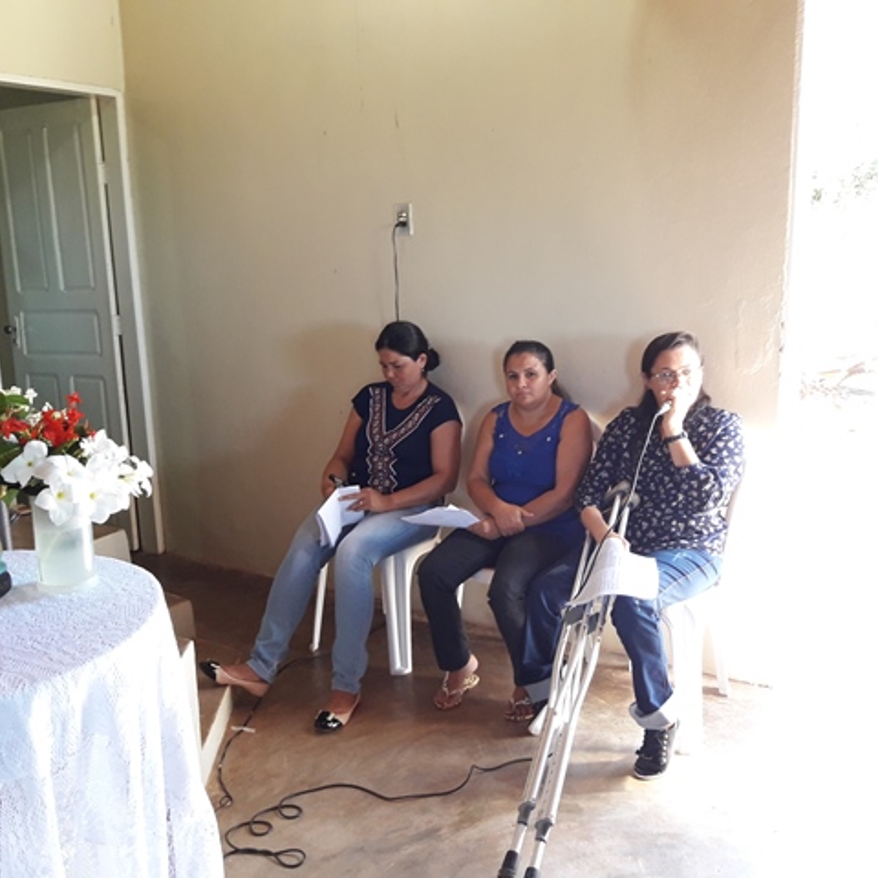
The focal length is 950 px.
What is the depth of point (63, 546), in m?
2.069
